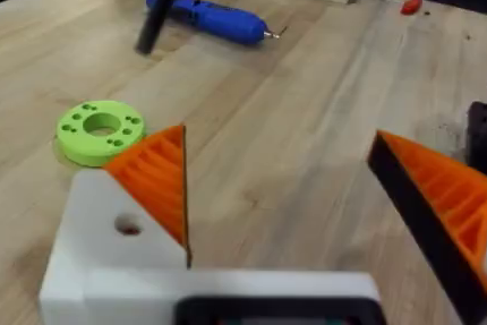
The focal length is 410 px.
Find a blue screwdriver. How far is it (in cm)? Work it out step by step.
Pixel: (233, 24)
Edges: (220, 37), (229, 6)
Apparent size = √((229 - 220)² + (37 - 6)²) = 32 px
Actual size ≈ 4.7 cm
Distance from the camera = focal length · actual size / apparent size = 410 · 4.7 / 32 = 60.2 cm
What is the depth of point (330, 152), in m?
0.445
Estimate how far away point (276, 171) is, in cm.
41.5
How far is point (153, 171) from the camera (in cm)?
17.9
